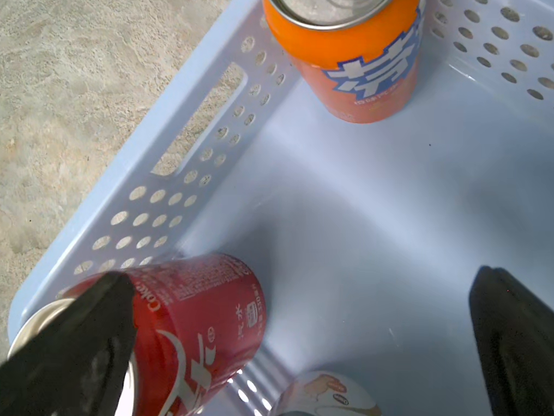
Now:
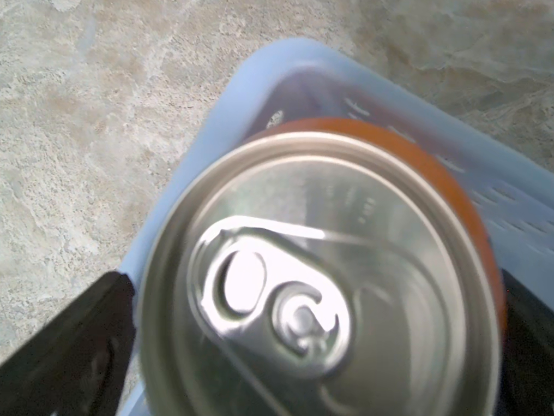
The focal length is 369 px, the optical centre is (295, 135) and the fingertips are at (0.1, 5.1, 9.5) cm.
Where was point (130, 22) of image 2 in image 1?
out of view
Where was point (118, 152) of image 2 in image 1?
[201, 13]
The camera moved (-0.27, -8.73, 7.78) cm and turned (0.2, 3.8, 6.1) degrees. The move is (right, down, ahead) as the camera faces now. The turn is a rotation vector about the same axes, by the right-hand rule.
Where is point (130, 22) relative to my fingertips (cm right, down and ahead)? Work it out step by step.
Same point in image 1: out of view, so can't triangulate
Estimated depth ~ 22.0 cm
Right of the camera ~ -9.9 cm
Down from the camera ~ -6.3 cm
From the fingertips = (right, down, depth) - fingertips = (-9.9, -6.3, 22.0) - (0.1, 5.1, 9.5) = (-10.0, -11.4, 12.5) cm
Is that point where the fingertips would close? no
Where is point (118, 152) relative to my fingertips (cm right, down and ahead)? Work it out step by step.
Same point in image 1: (201, 13)
Lens distortion: small, but non-square pixels can throw off triangulation
Estimated depth ~ 20.2 cm
Right of the camera = (x - centre x) * depth / focal length = (118 - 295) * 20.2 / 369 = -9.7 cm
Down from the camera = (y - centre y) * depth / focal length = (152 - 135) * 20.2 / 369 = 0.9 cm
From the fingertips = (right, down, depth) - fingertips = (-9.7, 0.9, 20.2) - (0.1, 5.1, 9.5) = (-9.8, -4.2, 10.7) cm
Is that point where the fingertips would close? no
